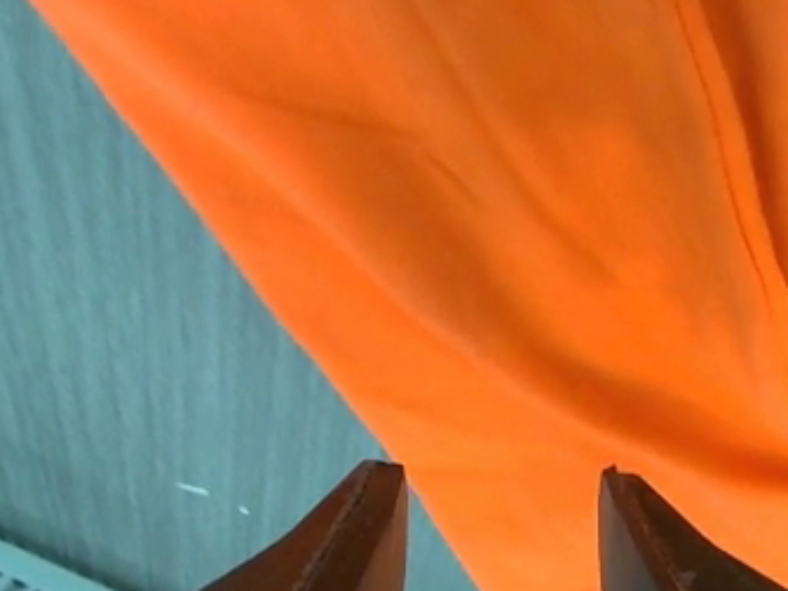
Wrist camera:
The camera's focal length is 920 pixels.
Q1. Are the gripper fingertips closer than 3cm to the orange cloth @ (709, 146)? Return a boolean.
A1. false

